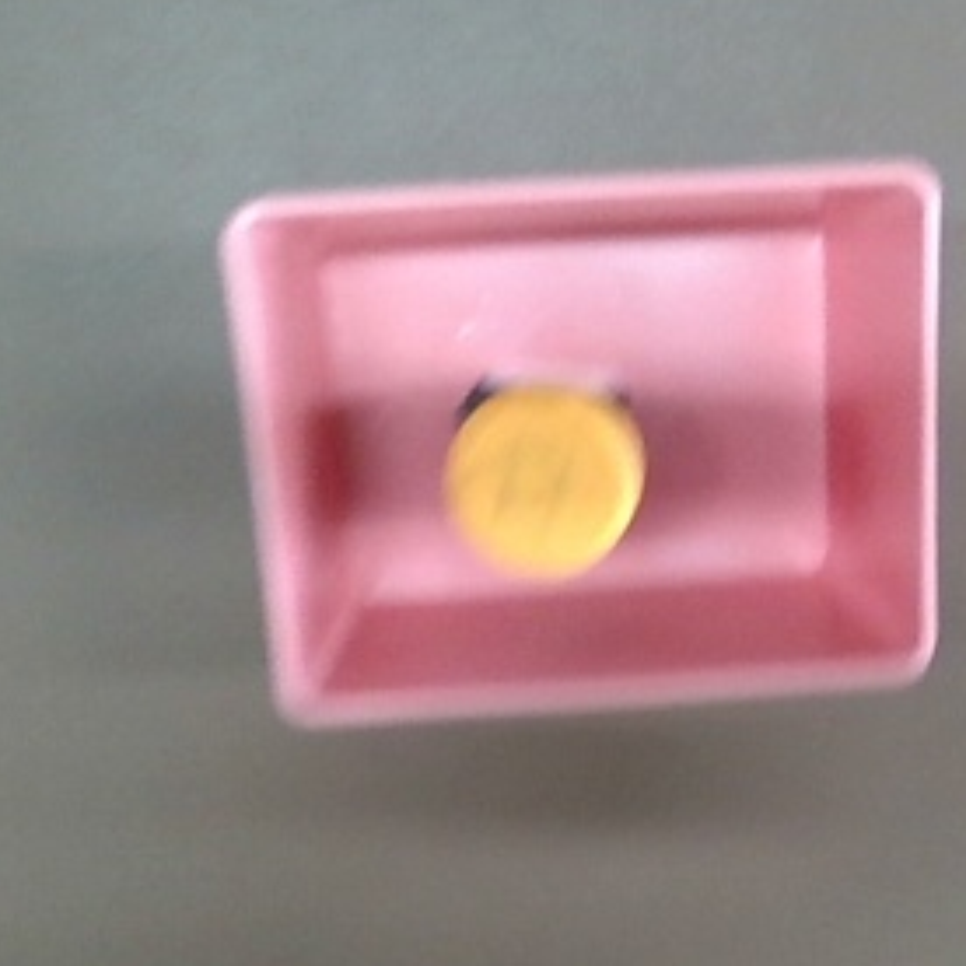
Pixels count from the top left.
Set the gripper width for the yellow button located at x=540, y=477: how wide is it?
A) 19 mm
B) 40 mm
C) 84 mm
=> B
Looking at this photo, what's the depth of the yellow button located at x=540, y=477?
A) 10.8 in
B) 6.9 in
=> A
